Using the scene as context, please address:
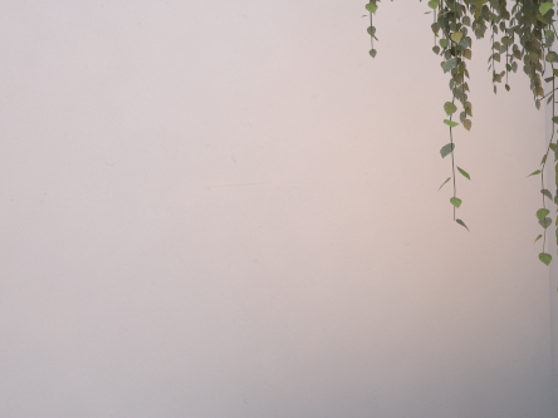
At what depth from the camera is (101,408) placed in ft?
12.6

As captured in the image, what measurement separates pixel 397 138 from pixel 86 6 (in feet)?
3.86

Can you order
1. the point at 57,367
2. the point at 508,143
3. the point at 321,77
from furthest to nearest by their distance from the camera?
1. the point at 508,143
2. the point at 321,77
3. the point at 57,367

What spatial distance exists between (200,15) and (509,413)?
2.00 metres

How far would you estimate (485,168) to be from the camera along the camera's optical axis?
434 cm

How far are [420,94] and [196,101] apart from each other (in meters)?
0.86

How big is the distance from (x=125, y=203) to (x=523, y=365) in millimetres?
1730

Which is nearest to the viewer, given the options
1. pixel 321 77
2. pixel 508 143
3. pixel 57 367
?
pixel 57 367

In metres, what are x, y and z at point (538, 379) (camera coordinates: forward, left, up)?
(4.43, -1.08, -0.73)

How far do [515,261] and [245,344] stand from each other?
1168 millimetres

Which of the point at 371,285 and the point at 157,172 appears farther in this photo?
the point at 371,285

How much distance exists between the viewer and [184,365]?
155 inches

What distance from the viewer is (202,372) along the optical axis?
397 centimetres

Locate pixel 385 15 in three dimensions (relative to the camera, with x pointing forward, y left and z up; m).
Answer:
(4.19, -0.38, 0.75)

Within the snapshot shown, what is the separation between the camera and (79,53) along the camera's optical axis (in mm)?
3837

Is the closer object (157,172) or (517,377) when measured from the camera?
(157,172)

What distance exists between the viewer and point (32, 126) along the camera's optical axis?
379 cm

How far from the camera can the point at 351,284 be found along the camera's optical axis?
163 inches

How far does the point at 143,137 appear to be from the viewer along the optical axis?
3900 mm

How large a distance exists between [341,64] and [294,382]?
1.20 meters

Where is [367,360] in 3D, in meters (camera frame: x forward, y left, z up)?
(4.17, -0.34, -0.59)

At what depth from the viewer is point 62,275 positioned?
150 inches
